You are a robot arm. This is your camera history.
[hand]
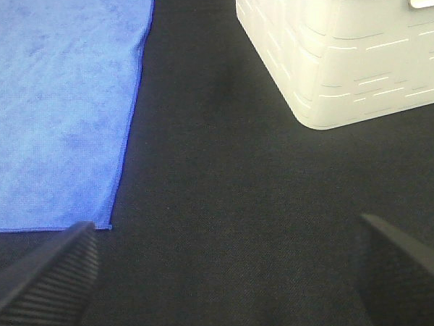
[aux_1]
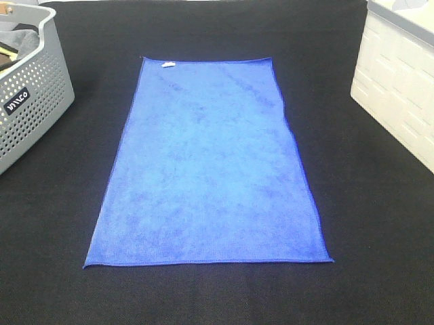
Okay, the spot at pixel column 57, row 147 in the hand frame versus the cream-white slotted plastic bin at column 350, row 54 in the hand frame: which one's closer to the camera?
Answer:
The cream-white slotted plastic bin at column 350, row 54 in the hand frame
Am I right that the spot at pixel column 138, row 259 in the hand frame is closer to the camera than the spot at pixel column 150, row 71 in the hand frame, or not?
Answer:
Yes
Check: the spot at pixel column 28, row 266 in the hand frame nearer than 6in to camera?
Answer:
Yes
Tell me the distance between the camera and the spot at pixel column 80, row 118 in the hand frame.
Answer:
18.5in
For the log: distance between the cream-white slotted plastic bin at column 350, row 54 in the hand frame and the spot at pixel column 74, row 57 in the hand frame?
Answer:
15.7in
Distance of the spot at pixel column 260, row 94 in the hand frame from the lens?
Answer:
19.3in
